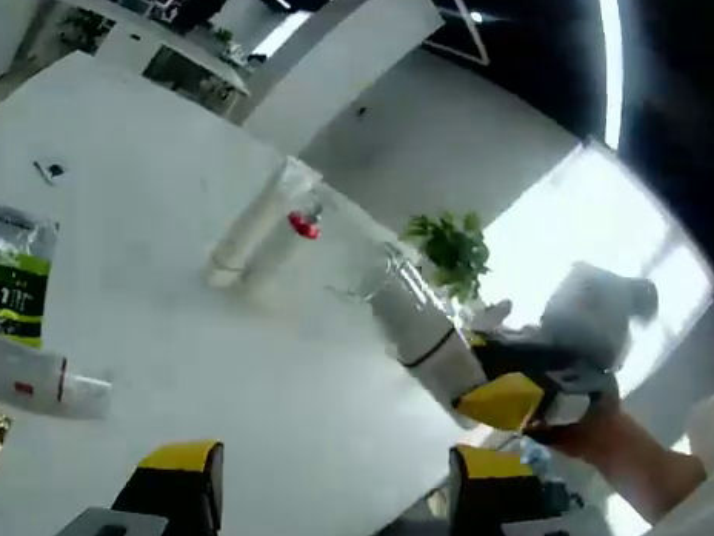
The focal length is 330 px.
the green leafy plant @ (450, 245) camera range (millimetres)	1155
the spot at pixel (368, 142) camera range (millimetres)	3245
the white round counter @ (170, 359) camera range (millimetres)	255
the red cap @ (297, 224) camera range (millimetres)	375
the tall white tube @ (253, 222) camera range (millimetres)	335
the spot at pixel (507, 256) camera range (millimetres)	2420
